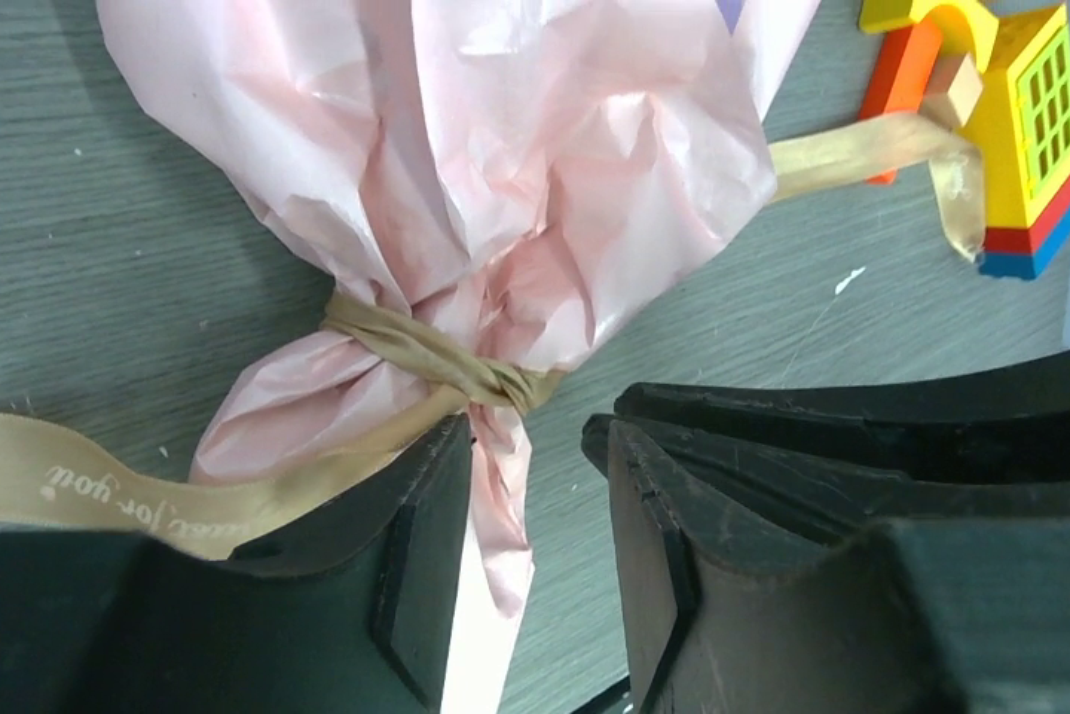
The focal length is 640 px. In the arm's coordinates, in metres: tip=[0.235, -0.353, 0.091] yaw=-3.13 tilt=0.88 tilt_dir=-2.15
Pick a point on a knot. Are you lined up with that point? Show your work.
Knot: at (498, 386)
Going straight down, the gripper lands at: (491, 417)
Offset right in the picture: about 0.001 m
Offset up in the picture: about 0.009 m
Picture right, in the arm's axes = (cos(yaw), sin(yaw)) = (cos(-3.13), sin(-3.13)) = (-1.000, -0.012)
Picture up, in the arm's axes = (-sin(yaw), cos(yaw)) = (0.012, -1.000)
Move = offset right * picture right + offset up * picture up = 0.001 * (-1.000, -0.012) + 0.009 * (0.012, -1.000) = (-0.001, -0.009) m
Goal = tip + move = (0.235, -0.353) + (-0.001, -0.009) = (0.234, -0.362) m
Length of the move = sqrt((-0.001)^2 + (-0.009)^2) = 0.009 m
Lined up (within 0.02 m)? 0.009 < 0.02, so yes
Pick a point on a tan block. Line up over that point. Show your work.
Tan block: at (953, 89)
Going straight down, the gripper lands at: (491, 417)
Offset right in the picture: about 0.265 m
Offset up in the picture: about 0.118 m
Picture right, in the arm's axes = (cos(yaw), sin(yaw)) = (cos(-3.13), sin(-3.13)) = (-1.000, -0.012)
Picture up, in the arm's axes = (-sin(yaw), cos(yaw)) = (0.012, -1.000)
Move = offset right * picture right + offset up * picture up = 0.265 * (-1.000, -0.012) + 0.118 * (0.012, -1.000) = (-0.264, -0.121) m
Goal = tip + move = (0.235, -0.353) + (-0.264, -0.121) = (-0.029, -0.474) m
Length of the move = sqrt((-0.264)^2 + (-0.121)^2) = 0.290 m
Lined up before the move (within 0.02 m)? 0.290 >= 0.02, so no
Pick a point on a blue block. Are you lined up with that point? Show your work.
Blue block: at (1000, 264)
Going straight down, the gripper lands at: (491, 417)
Offset right in the picture: about 0.370 m
Offset up in the picture: about 0.033 m
Picture right, in the arm's axes = (cos(yaw), sin(yaw)) = (cos(-3.13), sin(-3.13)) = (-1.000, -0.012)
Picture up, in the arm's axes = (-sin(yaw), cos(yaw)) = (0.012, -1.000)
Move = offset right * picture right + offset up * picture up = 0.370 * (-1.000, -0.012) + 0.033 * (0.012, -1.000) = (-0.370, -0.037) m
Goal = tip + move = (0.235, -0.353) + (-0.370, -0.037) = (-0.135, -0.390) m
Length of the move = sqrt((-0.370)^2 + (-0.037)^2) = 0.372 m
Lined up (within 0.02 m)? 0.372 >= 0.02, so no
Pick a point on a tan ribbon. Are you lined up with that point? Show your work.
Tan ribbon: at (12, 469)
Going straight down, the gripper lands at: (491, 417)
Offset right in the picture: about -0.102 m
Offset up in the picture: about -0.008 m
Picture right, in the arm's axes = (cos(yaw), sin(yaw)) = (cos(-3.13), sin(-3.13)) = (-1.000, -0.012)
Picture up, in the arm's axes = (-sin(yaw), cos(yaw)) = (0.012, -1.000)
Move = offset right * picture right + offset up * picture up = -0.102 * (-1.000, -0.012) + (-0.008) * (0.012, -1.000) = (0.102, 0.009) m
Goal = tip + move = (0.235, -0.353) + (0.102, 0.009) = (0.337, -0.344) m
Length of the move = sqrt(0.102^2 + 0.009^2) = 0.102 m
Lined up (within 0.02 m)? 0.102 >= 0.02, so no
